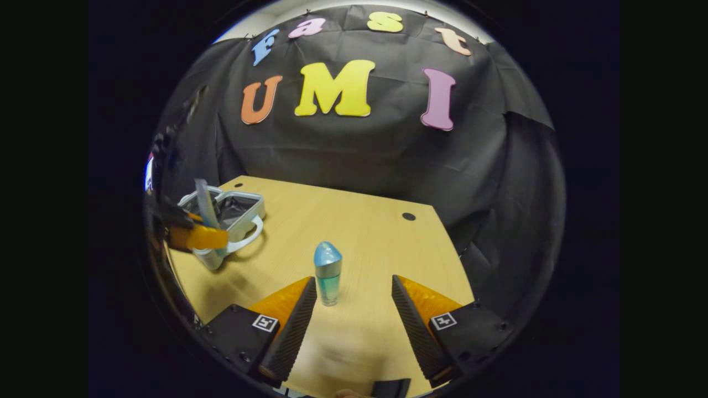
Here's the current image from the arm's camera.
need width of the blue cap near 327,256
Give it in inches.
1.4 inches.
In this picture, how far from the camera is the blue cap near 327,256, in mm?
216 millimeters.
